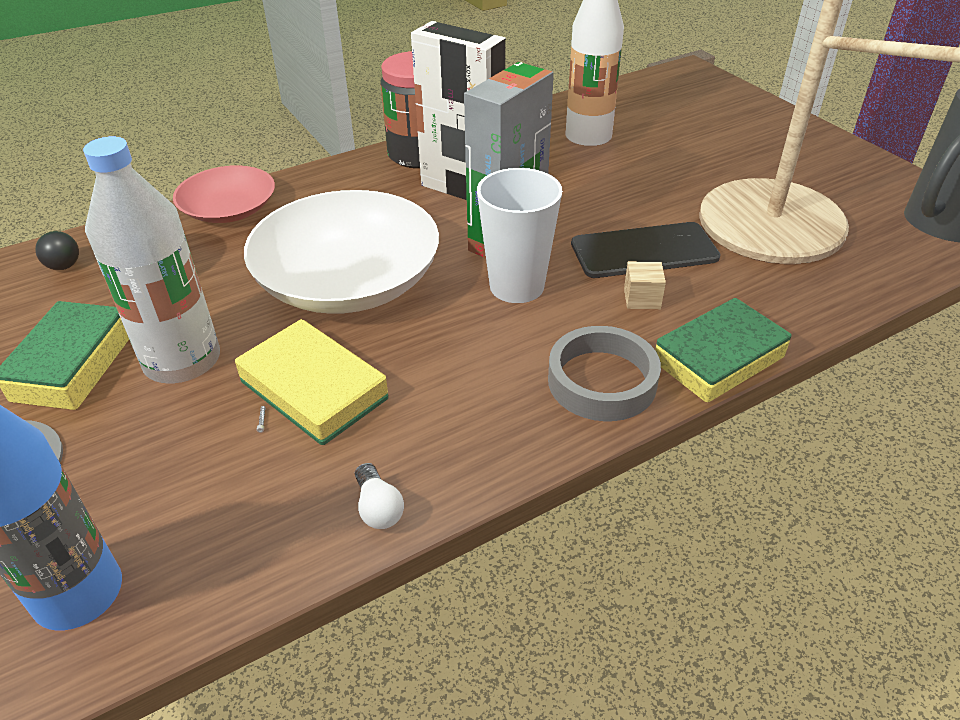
Report the point-to-point distance between the ball at [57, 250] and the bowl at [224, 193]. Reply in plain English. The 3D distance between the ball at [57, 250] and the bowl at [224, 193] comes to 198 millimeters.
I need to know which is nearer the camera, the sponge at [63, 355] or the ball at [57, 250]. Reply in plain English. Between the ball at [57, 250] and the sponge at [63, 355], the nearer to the camera turns out to be the sponge.
need distance the sponge at [63, 355] to pixel [413, 163]
Reply in plain English. The distance of the sponge at [63, 355] from pixel [413, 163] is about 458 millimeters.
What distance separates pixel [600, 99] from pixel [393, 210]? Reply in plain English. In the real scene, pixel [600, 99] and pixel [393, 210] are separated by 313 millimeters, point to point.
Compute the depth of the bowl at [224, 193] in camera coordinates. Reply in plain English. Relative to the camera, the bowl at [224, 193] sits at a depth of 927 millimeters.
